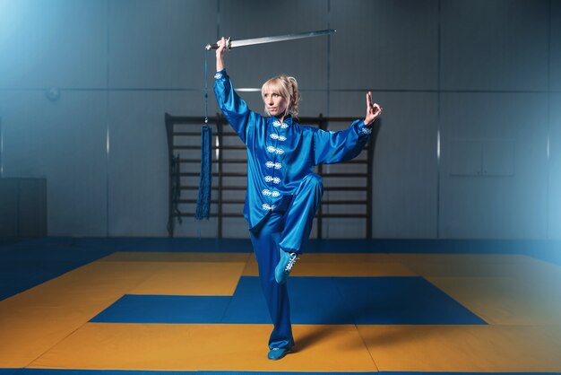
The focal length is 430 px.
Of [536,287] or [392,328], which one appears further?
[536,287]

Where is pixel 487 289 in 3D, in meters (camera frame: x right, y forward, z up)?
(1.82, 3.82, -0.89)

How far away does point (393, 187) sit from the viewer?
710 centimetres

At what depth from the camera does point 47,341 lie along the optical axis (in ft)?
8.18

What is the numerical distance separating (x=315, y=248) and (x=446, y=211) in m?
2.50

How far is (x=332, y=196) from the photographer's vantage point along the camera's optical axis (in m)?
7.12

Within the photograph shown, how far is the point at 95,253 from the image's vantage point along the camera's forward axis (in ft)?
18.2

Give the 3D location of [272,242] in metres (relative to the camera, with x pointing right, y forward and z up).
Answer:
(-0.04, 2.22, -0.28)

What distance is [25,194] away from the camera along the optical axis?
6.68m

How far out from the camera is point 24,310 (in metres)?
3.08

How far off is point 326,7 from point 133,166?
408 centimetres

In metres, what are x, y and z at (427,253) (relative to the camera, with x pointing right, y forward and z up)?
(1.94, 5.71, -0.87)

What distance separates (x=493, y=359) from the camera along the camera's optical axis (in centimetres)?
226

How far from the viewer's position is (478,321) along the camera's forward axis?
2918 mm

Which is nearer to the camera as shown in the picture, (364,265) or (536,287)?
(536,287)

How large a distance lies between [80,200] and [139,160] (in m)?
1.18

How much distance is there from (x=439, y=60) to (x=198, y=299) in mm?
5718

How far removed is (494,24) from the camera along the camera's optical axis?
7.15 meters

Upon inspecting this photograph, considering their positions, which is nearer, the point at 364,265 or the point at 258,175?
the point at 258,175

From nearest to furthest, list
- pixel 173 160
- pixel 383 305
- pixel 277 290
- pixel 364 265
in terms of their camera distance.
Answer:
pixel 277 290
pixel 383 305
pixel 364 265
pixel 173 160

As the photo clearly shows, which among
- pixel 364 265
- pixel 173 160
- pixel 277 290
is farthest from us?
pixel 173 160

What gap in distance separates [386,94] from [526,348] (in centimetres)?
529

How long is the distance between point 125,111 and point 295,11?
3.22 m
